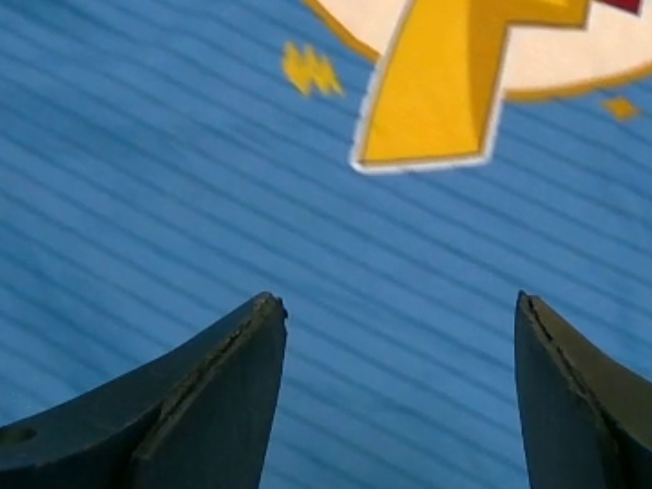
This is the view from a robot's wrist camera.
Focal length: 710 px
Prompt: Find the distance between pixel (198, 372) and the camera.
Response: 10.2 centimeters

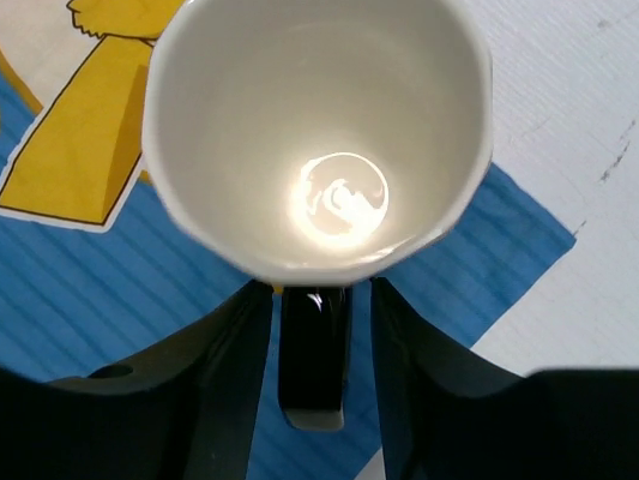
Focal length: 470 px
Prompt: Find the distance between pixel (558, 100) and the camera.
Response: 21.6 centimeters

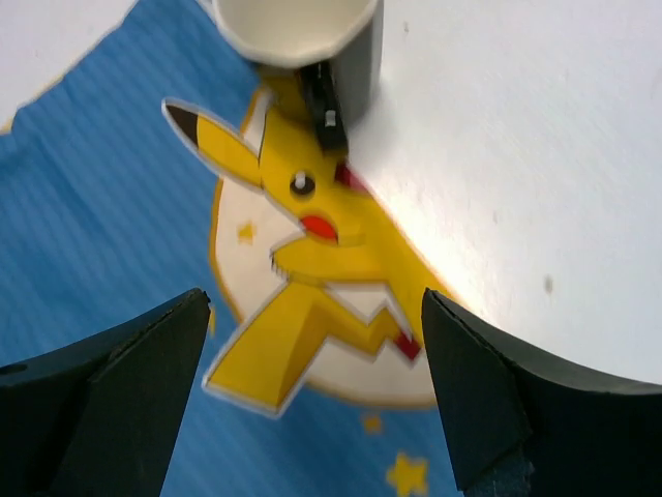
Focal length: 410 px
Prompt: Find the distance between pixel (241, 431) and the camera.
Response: 27.9 centimeters

